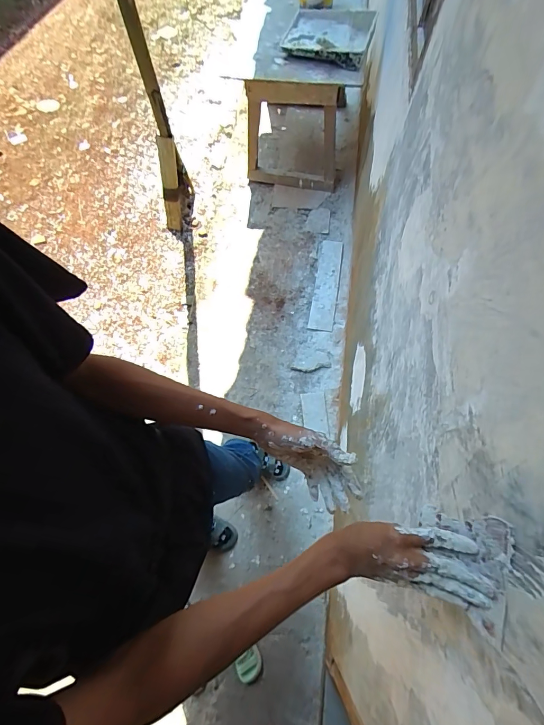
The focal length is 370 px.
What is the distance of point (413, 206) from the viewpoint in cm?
83.9

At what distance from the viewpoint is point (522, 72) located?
47.6 centimetres

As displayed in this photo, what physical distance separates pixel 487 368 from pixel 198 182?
2205mm

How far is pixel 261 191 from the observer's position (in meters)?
2.084

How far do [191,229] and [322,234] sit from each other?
74.2 cm

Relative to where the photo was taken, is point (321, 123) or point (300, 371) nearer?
point (300, 371)

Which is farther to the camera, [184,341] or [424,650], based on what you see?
[184,341]

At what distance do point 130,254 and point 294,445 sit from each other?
187.8cm

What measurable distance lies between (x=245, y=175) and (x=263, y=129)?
0.325 metres

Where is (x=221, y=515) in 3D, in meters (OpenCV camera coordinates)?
(-0.194, 0.593, 1.455)

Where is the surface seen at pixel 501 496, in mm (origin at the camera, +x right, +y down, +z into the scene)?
(243, 142, 398)

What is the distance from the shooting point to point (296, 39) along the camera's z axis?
1639 millimetres

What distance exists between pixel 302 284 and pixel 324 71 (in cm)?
90.6

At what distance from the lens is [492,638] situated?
0.377 meters

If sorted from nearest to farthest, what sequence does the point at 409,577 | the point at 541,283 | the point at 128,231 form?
the point at 541,283 → the point at 409,577 → the point at 128,231

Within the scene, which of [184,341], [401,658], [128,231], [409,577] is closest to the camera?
[409,577]

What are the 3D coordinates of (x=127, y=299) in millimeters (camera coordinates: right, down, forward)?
(-730, -320, 1897)

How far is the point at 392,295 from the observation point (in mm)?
951

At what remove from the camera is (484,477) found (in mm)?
437

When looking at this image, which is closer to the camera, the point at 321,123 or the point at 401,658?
the point at 401,658

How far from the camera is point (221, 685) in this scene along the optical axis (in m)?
1.216

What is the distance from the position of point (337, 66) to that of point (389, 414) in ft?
5.144

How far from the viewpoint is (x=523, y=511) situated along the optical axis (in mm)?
362
